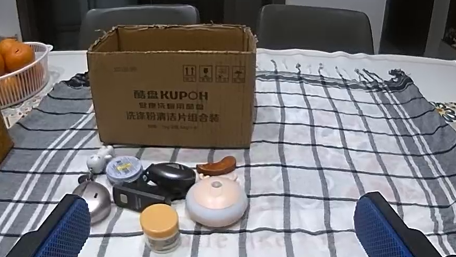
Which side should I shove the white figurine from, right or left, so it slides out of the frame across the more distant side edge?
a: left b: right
a
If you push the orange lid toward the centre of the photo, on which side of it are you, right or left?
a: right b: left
b
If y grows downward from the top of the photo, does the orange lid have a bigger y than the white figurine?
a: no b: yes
b
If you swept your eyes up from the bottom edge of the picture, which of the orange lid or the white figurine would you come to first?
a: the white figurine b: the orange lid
b
